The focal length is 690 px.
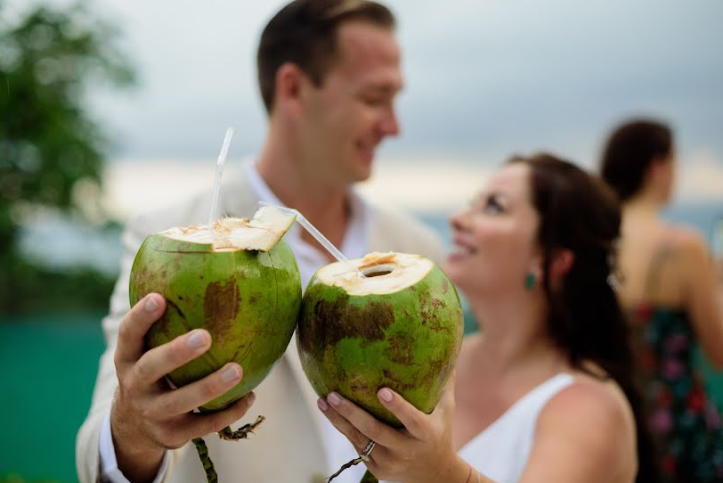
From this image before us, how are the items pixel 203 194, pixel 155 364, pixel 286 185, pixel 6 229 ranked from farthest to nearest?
pixel 6 229, pixel 286 185, pixel 203 194, pixel 155 364

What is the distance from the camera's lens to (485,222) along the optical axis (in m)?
2.46

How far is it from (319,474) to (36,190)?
5.65 metres

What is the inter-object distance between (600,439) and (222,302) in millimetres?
1326

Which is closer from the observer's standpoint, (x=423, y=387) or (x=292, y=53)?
(x=423, y=387)

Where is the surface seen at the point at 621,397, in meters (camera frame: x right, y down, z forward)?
(0.80, 0.48, 2.16)

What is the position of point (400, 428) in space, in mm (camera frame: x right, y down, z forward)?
(71, 342, 1280)

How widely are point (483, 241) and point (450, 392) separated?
109cm

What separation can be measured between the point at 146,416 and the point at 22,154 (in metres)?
6.41

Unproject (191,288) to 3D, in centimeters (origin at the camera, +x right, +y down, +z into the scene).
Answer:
(-27, 7, 110)

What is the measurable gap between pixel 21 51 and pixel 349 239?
5.55 meters

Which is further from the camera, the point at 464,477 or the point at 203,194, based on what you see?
the point at 203,194

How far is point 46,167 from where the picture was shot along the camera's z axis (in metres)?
6.79

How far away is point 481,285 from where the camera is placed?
8.08 ft

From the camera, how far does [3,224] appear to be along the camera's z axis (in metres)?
6.30

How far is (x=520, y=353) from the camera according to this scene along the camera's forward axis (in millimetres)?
2508

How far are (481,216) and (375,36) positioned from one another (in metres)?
0.88

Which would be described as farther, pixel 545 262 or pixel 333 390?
pixel 545 262

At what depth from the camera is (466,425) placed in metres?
2.40

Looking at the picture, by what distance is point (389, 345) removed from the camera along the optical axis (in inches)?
46.3

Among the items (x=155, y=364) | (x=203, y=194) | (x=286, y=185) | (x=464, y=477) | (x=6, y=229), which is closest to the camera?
(x=155, y=364)

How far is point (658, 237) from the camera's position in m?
3.71

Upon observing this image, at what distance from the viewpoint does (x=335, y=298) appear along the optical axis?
121 centimetres
